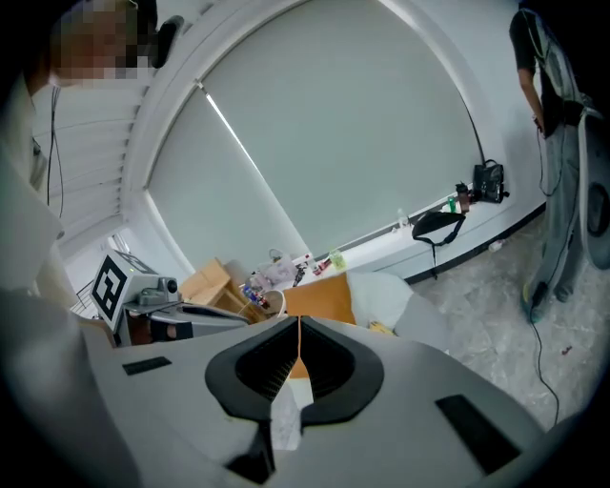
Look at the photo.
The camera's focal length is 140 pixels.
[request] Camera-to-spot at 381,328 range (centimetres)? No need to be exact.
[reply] 58 cm
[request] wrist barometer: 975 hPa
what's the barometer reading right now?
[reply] The barometer reads 975 hPa.
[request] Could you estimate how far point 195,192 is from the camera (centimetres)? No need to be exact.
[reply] 125 cm
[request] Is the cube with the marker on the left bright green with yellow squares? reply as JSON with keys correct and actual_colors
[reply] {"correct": false, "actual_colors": ["black", "white"]}
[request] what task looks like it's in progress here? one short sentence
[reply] The gripper seems to be handling an orange-brown and white item, possibly cloth, but the exact task isn't clear.
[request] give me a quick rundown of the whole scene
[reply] A wide fisheye view from a gripper shows its black jaws at the bottom, with an orange-brown and white item just beyond them. Behind that is a big window with pale blinds, with assorted items and bags along its ledge, and cardboard and a black and white marker cube to the left. One person is partly visible at the upper left with a blurred face, and another stands on the right near a cable on the floor.
